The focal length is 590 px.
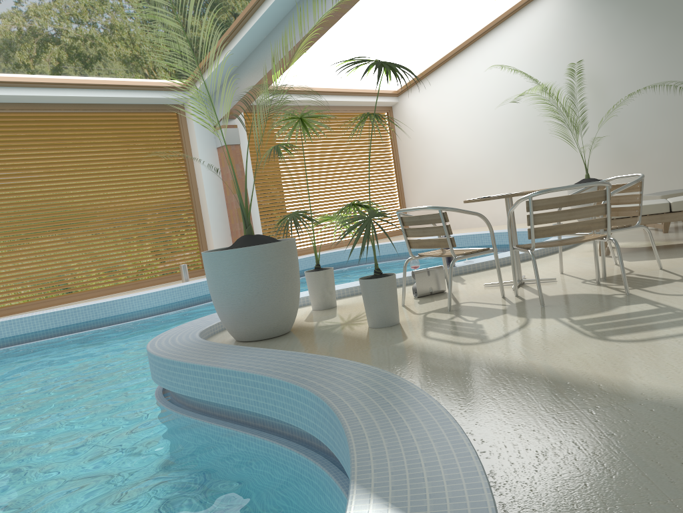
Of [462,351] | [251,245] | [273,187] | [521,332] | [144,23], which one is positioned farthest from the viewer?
[144,23]

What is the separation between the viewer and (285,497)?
2256mm

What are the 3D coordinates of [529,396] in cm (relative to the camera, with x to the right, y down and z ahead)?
(70, 52, 222)

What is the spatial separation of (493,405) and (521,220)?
33.4ft

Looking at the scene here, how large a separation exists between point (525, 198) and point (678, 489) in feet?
8.34

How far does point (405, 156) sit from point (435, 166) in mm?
892

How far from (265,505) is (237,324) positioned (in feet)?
6.02

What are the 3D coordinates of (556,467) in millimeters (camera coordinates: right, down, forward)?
(596, 585, 1639)

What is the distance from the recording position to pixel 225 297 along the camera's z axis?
3.90 metres

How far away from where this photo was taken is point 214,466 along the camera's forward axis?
2650mm

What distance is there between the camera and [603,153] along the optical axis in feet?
34.2

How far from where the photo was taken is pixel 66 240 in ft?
30.0

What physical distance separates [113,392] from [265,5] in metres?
6.01

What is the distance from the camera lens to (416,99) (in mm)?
13273

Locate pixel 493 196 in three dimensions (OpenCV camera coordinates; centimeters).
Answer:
(116, -46, 452)

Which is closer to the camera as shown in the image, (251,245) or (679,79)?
(251,245)

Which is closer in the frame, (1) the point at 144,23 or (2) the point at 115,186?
(2) the point at 115,186

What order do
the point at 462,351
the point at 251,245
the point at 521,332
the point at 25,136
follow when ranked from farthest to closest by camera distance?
1. the point at 25,136
2. the point at 251,245
3. the point at 521,332
4. the point at 462,351

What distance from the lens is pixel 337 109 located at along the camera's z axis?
1268cm

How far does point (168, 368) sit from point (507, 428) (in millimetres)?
2217

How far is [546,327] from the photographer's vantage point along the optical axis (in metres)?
3.21

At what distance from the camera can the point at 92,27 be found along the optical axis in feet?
58.6

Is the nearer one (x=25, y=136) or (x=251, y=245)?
(x=251, y=245)
